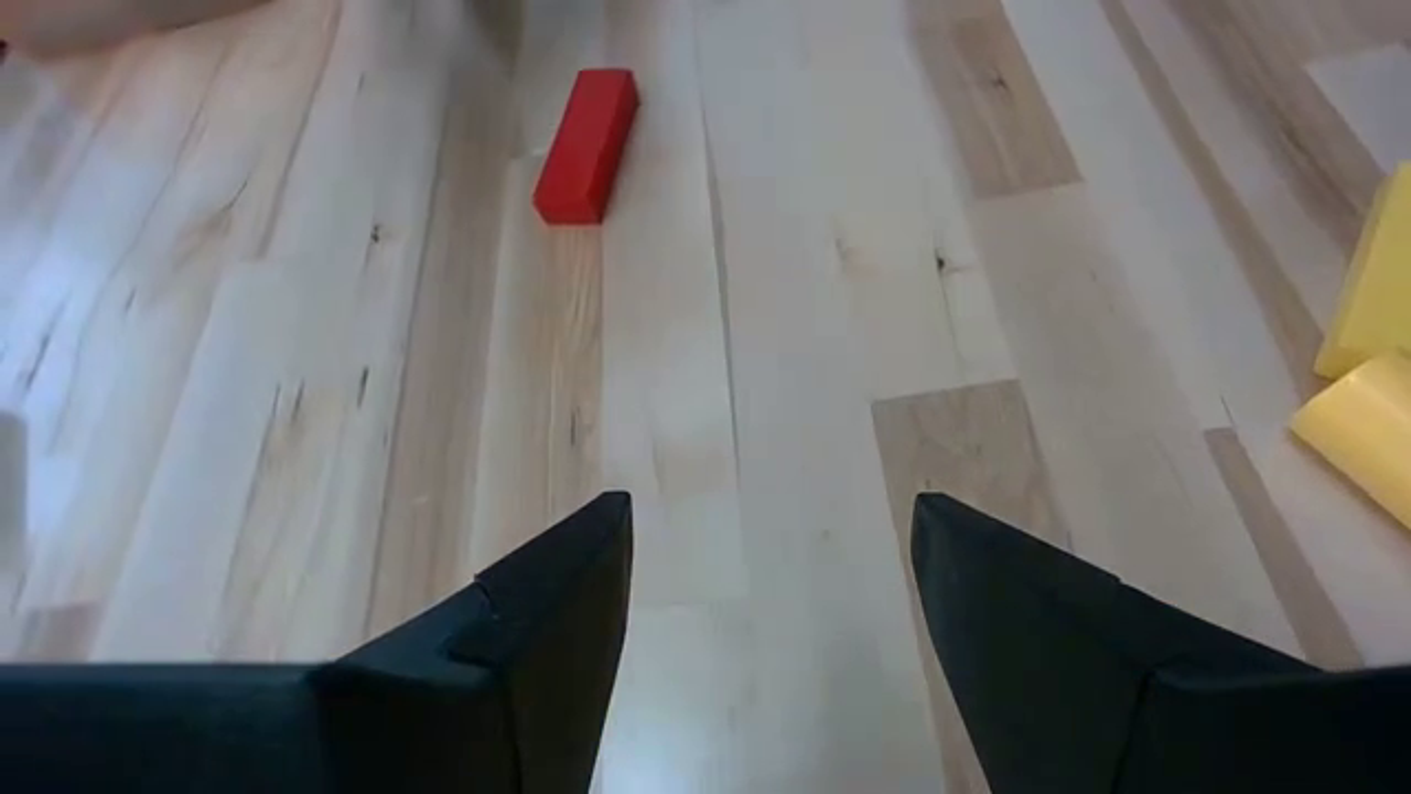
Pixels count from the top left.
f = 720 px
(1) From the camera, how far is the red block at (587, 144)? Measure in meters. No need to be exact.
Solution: 0.28
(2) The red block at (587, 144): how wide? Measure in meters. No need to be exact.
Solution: 0.03
